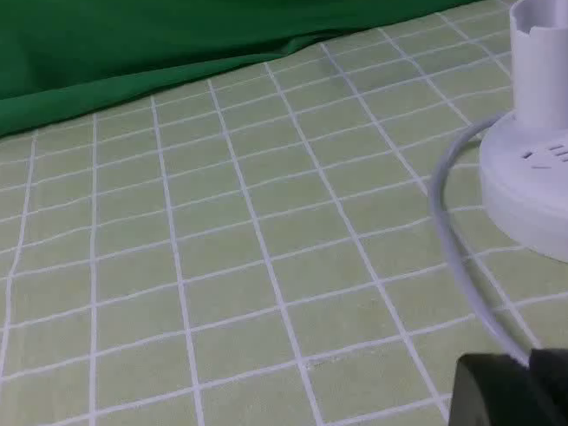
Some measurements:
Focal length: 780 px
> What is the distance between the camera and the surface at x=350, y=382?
35.3 centimeters
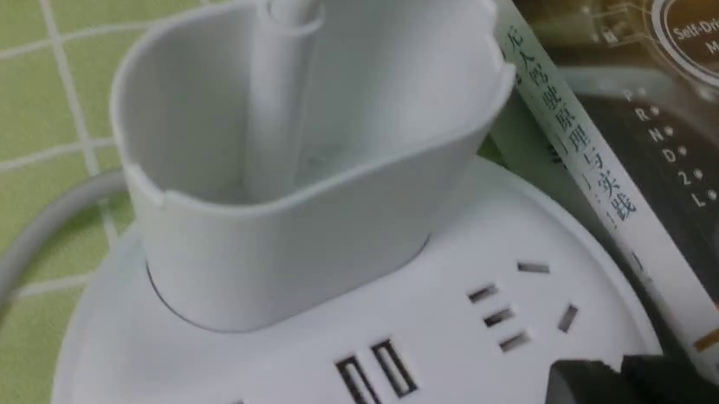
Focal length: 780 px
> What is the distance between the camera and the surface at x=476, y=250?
18.3 centimeters
